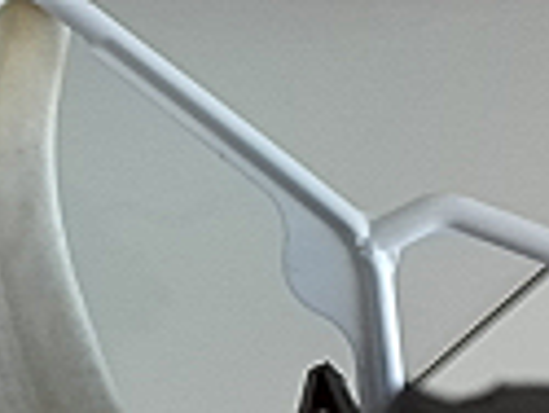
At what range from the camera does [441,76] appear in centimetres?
26.2

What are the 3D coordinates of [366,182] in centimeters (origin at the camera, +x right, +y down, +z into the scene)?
(6.0, -1.6, 25.8)

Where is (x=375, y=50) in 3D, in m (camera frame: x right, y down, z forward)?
(0.070, -0.107, 0.274)

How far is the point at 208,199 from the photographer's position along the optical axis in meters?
0.27

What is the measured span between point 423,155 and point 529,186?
6.3cm

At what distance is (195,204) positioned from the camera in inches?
10.83

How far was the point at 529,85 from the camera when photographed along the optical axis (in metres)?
0.25

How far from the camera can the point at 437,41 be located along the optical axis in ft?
0.88

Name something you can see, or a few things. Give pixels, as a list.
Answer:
- hanger (375, 296)

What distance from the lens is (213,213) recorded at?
26.9 cm

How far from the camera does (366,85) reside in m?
0.27

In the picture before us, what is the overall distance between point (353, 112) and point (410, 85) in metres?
0.04

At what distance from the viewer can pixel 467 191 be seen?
0.24 metres

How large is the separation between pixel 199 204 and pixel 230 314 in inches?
3.08

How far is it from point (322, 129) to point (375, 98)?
4.1 cm
